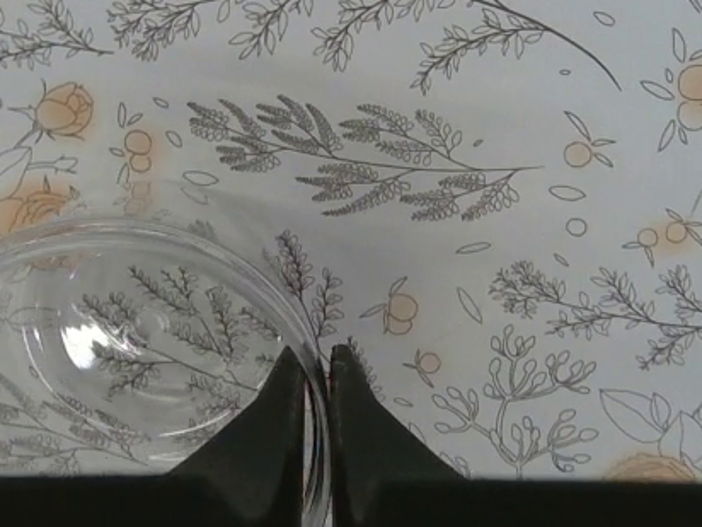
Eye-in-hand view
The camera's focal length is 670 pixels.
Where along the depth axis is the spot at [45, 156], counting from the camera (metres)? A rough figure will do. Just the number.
0.21
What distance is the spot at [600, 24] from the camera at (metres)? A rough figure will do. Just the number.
0.21
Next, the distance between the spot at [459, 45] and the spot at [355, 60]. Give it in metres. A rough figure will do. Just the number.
0.03
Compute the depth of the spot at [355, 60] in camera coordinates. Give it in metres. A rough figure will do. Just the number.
0.21
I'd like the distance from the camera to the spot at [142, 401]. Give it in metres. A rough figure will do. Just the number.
0.23
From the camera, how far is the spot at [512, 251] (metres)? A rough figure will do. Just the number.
0.22
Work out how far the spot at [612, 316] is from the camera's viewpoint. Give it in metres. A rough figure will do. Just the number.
0.22
